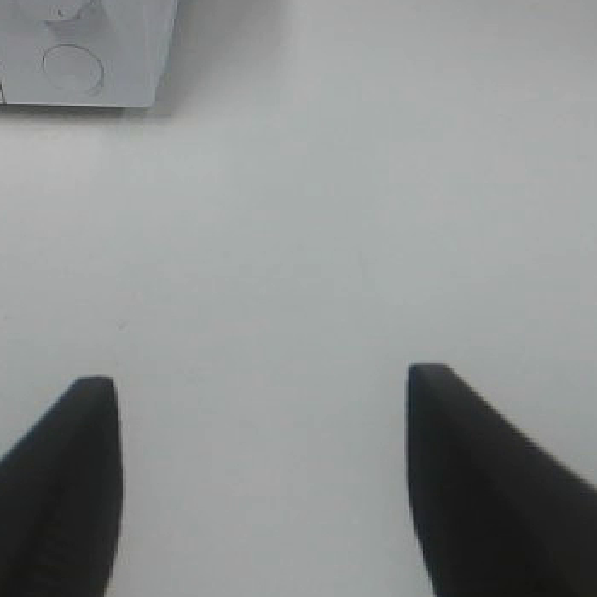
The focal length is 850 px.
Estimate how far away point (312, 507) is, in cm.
36.2
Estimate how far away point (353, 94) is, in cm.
54.8
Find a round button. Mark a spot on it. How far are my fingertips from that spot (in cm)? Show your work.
Where the fingertips would meet: at (255, 428), depth ≈ 12.0 cm
Round button: at (72, 67), depth ≈ 49.8 cm
Ahead = object depth - fingertip depth = 49.8 - 12.0 = 37.8 cm
Right of the fingertips ≈ -10.6 cm
Down from the fingertips ≈ -11.2 cm
Straight-line distance = √(ahead² + right² + down²) = √(37.8² + (-10.6)² + (-11.2)²) = 40.8 cm
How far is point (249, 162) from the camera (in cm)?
50.5
